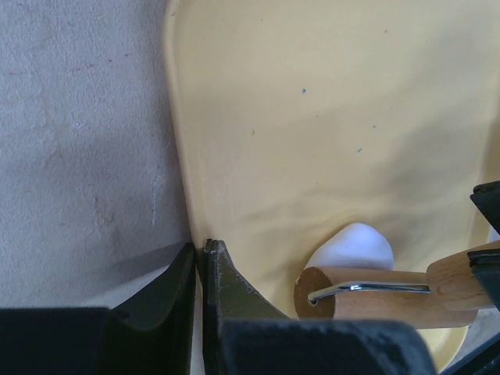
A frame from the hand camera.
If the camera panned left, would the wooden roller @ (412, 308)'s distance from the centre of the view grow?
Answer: Yes.
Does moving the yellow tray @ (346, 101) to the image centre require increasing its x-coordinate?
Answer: No.
